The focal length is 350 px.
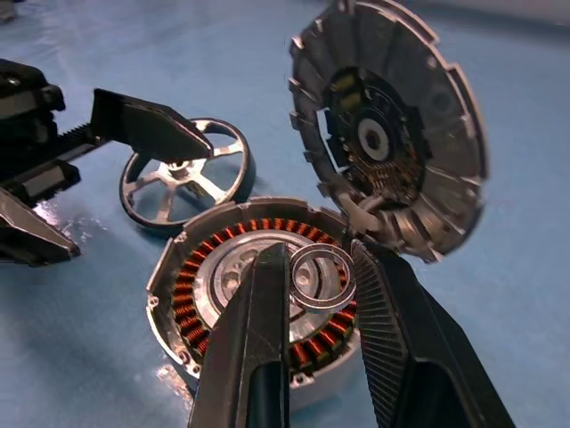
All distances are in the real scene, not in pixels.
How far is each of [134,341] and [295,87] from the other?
137 millimetres

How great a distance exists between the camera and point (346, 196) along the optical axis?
15.7 cm

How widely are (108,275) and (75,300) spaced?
20 millimetres

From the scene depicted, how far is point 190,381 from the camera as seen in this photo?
0.129 m

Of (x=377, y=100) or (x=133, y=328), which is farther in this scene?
(x=133, y=328)

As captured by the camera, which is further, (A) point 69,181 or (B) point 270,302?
(A) point 69,181

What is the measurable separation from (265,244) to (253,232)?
1.1cm

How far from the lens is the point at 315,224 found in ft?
0.604

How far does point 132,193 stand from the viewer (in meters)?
0.243

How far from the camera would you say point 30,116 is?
16.6 centimetres

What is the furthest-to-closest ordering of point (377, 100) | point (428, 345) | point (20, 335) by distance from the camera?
point (20, 335) → point (377, 100) → point (428, 345)

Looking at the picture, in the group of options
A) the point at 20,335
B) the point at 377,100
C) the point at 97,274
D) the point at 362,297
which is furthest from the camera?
the point at 97,274

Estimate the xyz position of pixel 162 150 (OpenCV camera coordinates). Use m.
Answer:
(-0.063, -0.034, 0.187)

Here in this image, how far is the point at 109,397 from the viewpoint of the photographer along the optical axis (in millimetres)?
147

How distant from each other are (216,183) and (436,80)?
18.0cm

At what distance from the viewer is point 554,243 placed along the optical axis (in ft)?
0.671

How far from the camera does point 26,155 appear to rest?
17.2cm

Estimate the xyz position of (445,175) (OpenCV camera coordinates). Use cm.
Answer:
(4.8, -1.1, 10.1)

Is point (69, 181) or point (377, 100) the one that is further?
point (69, 181)

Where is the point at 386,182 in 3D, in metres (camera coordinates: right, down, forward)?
(0.040, -0.012, 0.134)

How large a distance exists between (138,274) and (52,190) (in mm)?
62

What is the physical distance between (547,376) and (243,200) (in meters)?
0.171

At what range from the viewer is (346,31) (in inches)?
4.19
